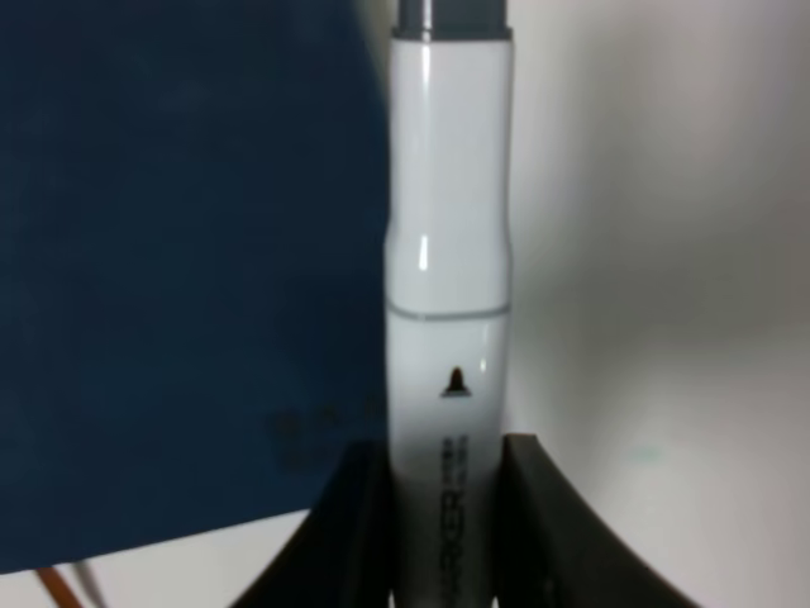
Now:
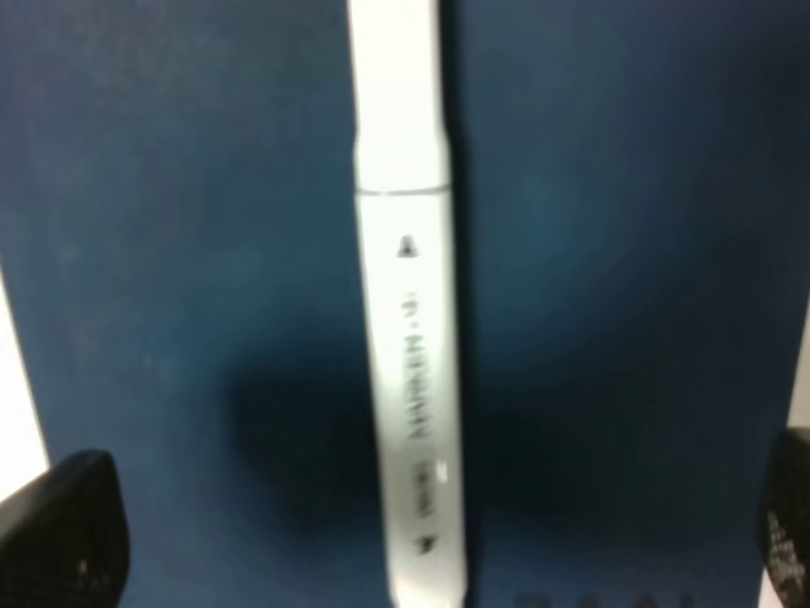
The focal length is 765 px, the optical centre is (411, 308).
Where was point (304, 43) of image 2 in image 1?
out of view
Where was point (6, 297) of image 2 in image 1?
out of view
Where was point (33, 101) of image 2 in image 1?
out of view
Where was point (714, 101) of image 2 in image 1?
out of view
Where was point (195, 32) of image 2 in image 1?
out of view
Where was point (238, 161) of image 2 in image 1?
out of view
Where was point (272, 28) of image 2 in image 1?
out of view
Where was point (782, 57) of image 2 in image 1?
out of view
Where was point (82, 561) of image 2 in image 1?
on the gripper
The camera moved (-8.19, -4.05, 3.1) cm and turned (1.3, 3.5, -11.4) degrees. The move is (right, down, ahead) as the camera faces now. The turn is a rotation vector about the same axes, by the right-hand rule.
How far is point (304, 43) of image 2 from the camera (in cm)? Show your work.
Same point in image 1: out of view, so can't triangulate
Estimated depth ≈ 13.1 cm
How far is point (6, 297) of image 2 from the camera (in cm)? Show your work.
Same point in image 1: out of view, so can't triangulate
Estimated depth ≈ 15.0 cm
